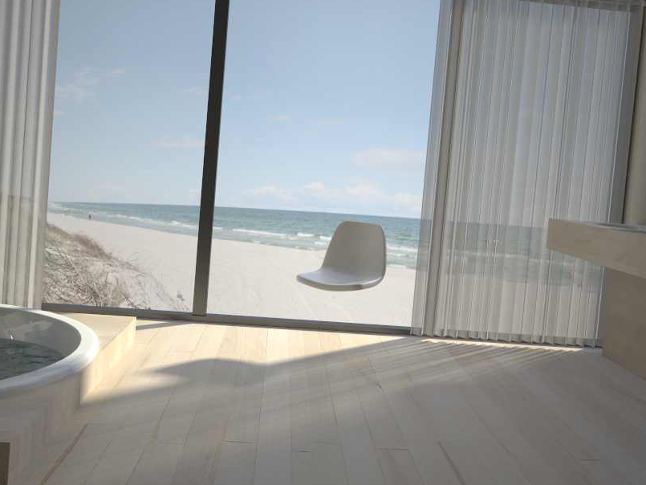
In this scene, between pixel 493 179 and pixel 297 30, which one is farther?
pixel 297 30

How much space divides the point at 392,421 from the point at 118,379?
1.15m

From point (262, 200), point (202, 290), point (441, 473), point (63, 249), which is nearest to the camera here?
point (441, 473)

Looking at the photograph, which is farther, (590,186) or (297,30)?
(297,30)

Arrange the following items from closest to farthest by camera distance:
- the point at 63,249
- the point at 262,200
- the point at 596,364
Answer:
the point at 596,364 < the point at 63,249 < the point at 262,200

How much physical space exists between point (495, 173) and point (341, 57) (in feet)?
34.7

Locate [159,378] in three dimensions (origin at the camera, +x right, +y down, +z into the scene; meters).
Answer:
(-0.69, 0.57, 3.06)

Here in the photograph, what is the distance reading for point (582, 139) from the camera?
4079 millimetres

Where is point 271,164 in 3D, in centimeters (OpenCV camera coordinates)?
(-103, -158, 1431)

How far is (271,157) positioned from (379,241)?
35.1ft

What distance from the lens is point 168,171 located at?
14.0 m

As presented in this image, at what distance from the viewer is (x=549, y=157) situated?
406 cm

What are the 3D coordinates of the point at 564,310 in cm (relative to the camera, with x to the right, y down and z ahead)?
(143, 40, 418)

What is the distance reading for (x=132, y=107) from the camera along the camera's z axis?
13.6m

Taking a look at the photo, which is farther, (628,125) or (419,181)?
(419,181)

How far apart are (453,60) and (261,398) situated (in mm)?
2233

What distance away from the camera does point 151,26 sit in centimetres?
1356

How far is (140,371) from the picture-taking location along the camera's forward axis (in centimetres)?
314

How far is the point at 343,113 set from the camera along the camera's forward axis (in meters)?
14.2

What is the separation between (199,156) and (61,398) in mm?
11975

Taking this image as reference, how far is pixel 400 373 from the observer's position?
11.2 ft

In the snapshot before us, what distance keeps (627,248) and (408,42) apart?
1164 centimetres

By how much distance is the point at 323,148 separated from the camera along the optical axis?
14305 mm
